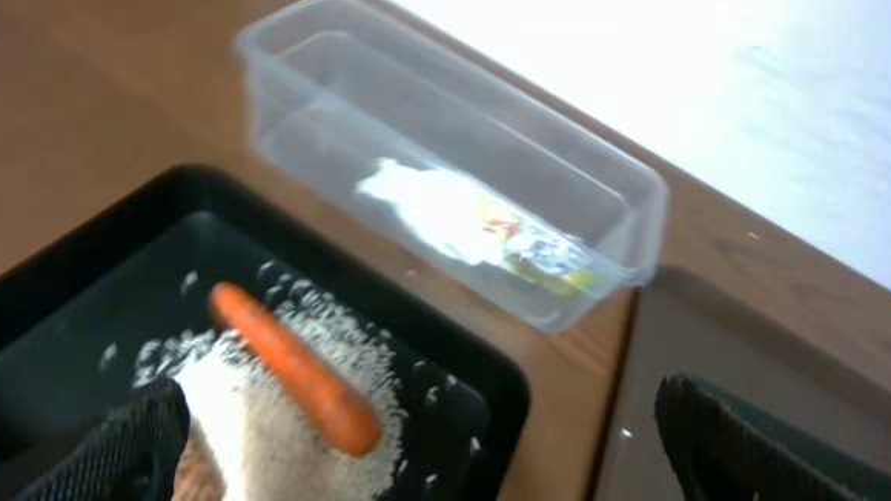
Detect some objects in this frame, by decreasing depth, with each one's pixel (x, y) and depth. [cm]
white plastic packet: [458, 217], 33.8 cm
orange carrot: [335, 409], 26.4 cm

